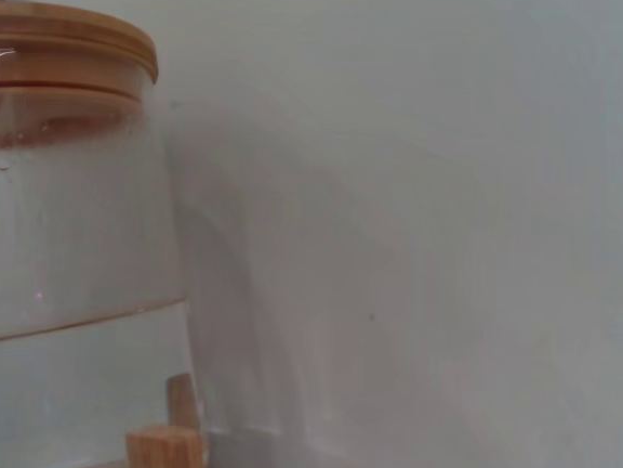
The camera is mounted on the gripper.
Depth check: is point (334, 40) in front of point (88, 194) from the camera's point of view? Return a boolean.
False
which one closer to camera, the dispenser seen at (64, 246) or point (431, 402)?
dispenser seen at (64, 246)
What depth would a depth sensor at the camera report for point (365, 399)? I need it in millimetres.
383
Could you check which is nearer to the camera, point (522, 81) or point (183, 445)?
point (183, 445)
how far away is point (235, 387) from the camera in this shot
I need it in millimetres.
411
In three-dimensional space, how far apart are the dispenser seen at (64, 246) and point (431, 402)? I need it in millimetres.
213
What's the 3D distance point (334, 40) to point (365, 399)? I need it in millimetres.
208
